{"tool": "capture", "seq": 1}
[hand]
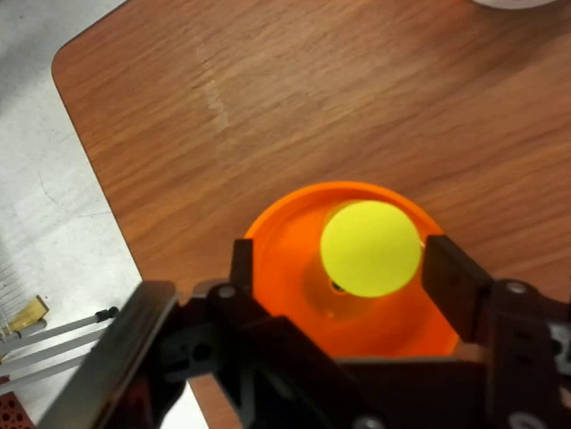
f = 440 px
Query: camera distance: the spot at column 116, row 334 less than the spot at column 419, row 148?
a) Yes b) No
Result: a
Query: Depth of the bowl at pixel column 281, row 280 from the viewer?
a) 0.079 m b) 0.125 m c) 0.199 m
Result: c
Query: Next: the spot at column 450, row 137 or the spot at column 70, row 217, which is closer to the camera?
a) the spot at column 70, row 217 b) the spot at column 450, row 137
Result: b
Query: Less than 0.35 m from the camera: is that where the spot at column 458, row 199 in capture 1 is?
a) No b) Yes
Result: b
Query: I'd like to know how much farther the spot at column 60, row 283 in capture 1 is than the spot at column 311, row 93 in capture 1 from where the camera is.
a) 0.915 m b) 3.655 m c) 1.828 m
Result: a
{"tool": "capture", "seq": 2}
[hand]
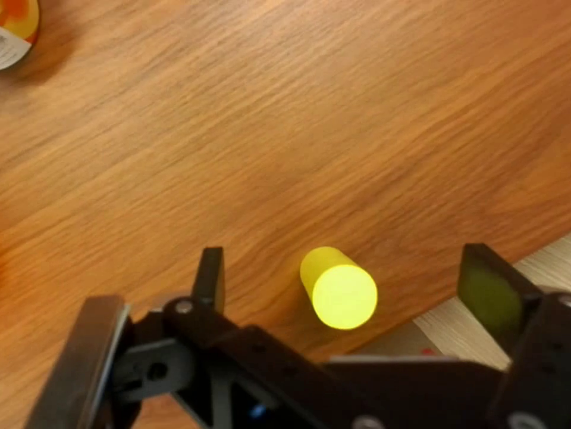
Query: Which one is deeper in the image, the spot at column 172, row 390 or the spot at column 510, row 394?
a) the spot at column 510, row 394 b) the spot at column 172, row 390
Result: b
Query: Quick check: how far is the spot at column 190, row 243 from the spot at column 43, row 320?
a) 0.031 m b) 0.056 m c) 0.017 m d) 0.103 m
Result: d
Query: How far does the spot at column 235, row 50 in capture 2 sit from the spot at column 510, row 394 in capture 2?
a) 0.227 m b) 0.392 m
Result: a
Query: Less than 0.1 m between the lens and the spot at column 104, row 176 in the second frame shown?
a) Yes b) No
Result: b
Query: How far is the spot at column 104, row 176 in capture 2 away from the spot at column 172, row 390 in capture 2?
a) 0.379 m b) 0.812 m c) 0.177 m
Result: c
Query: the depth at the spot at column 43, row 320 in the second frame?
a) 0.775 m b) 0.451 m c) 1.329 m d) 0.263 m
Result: d
